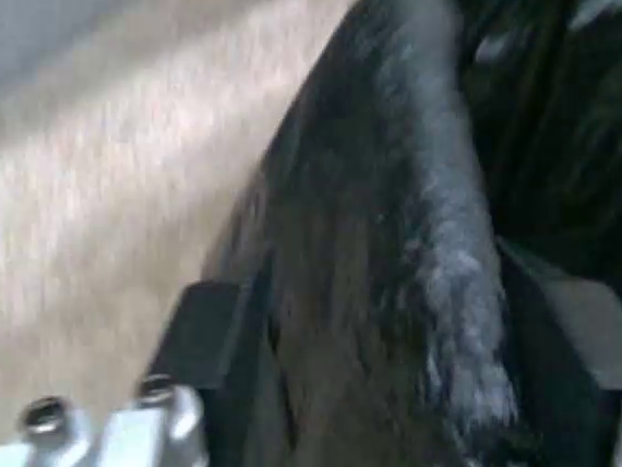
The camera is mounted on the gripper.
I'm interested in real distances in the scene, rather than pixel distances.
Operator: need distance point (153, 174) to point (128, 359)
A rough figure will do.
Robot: Around 124 mm
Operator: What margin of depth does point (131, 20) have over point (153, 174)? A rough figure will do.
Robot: Around 67 mm
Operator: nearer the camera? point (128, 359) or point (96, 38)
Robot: Point (128, 359)
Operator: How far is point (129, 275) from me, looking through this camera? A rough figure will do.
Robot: Around 393 mm
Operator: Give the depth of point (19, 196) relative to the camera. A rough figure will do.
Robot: Around 397 mm
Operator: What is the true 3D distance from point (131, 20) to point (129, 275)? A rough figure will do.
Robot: Around 206 mm
